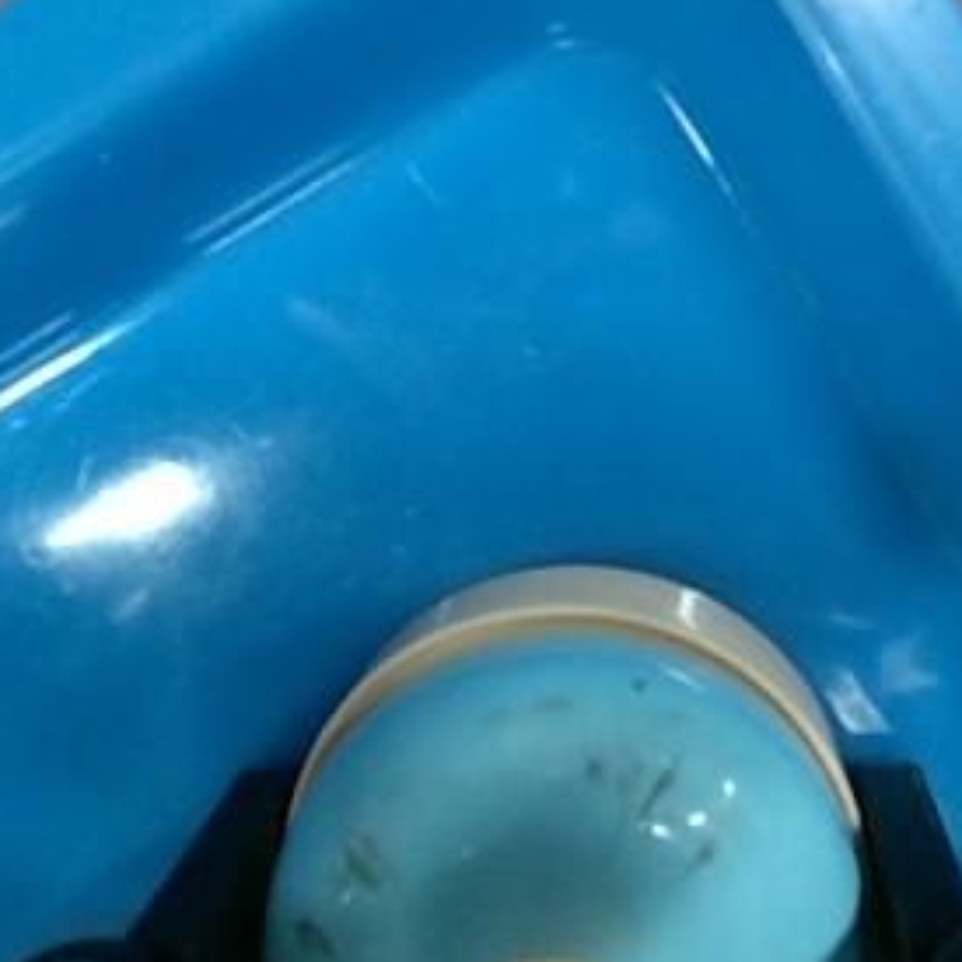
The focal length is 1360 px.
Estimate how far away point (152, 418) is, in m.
0.149
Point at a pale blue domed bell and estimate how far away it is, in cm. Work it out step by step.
Location: (571, 865)
Edges: (278, 864), (858, 864)
Apparent size = 858 - 278 = 580 px
Actual size: about 5.3 cm
Distance from the camera = focal length * actual size / apparent size = 1360 * 5.3 / 580 = 12.4 cm
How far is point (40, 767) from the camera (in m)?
0.152
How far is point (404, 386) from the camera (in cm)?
14.8
